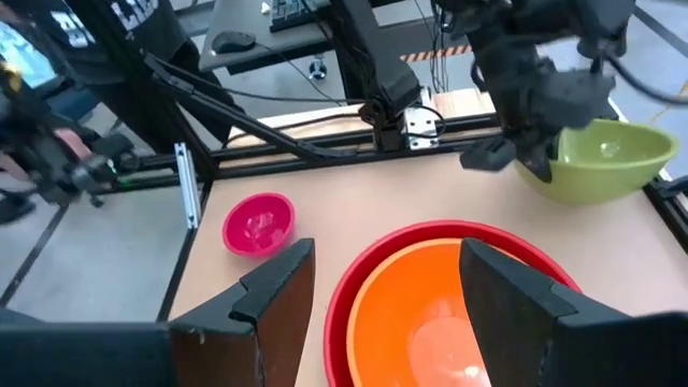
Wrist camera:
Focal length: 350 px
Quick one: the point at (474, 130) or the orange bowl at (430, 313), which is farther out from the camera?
The point at (474, 130) is more distant.
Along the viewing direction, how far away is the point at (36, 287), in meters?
Looks like 1.809 m.
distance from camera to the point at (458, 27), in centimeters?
The point at (458, 27) sits about 36.9 cm away.
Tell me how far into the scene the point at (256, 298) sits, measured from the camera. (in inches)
2.7 in from the camera.
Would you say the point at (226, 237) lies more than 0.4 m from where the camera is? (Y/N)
Y.
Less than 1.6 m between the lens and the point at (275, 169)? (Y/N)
Y.
